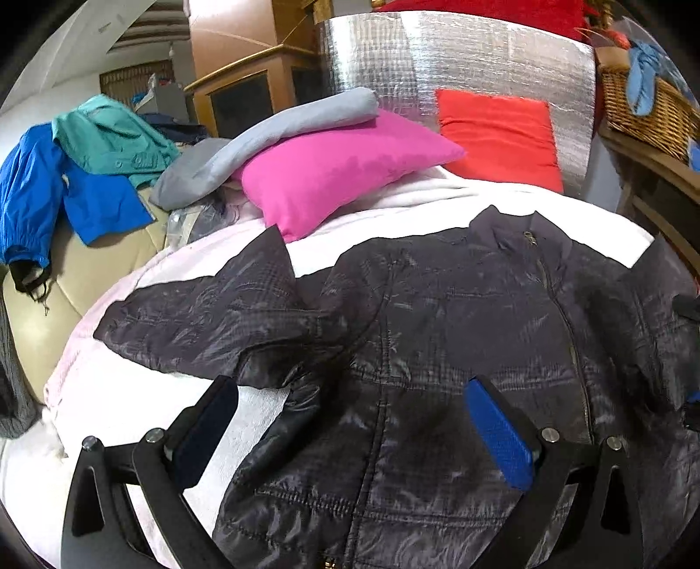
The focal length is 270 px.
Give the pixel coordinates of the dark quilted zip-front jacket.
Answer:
(460, 332)

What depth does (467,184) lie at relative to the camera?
521 millimetres

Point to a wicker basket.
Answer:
[648,113]

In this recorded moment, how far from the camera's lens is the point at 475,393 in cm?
10.2

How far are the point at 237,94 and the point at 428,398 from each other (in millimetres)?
1042

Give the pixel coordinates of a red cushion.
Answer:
(498, 135)

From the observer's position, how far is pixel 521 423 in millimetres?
71

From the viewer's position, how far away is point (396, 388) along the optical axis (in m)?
0.189

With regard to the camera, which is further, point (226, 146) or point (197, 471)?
point (226, 146)

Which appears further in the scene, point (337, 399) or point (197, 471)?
point (337, 399)

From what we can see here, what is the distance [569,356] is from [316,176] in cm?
39.8

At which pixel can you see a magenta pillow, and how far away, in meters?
[341, 171], 0.383 meters

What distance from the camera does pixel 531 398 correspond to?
0.156 meters

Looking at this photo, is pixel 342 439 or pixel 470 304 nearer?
pixel 342 439

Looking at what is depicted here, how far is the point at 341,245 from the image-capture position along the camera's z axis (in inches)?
14.81

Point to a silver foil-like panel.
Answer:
(438, 53)

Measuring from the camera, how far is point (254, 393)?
0.669ft

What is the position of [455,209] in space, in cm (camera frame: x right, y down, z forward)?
(18.9, -16.0, 43.4)

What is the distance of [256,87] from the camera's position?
2.145 ft

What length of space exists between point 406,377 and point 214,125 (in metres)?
1.088

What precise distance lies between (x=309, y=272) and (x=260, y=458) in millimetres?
234

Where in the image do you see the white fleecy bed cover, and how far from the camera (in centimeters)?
(144, 412), 20.6 centimeters

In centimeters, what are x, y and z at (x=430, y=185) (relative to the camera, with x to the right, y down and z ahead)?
(16.5, -23.0, 49.2)
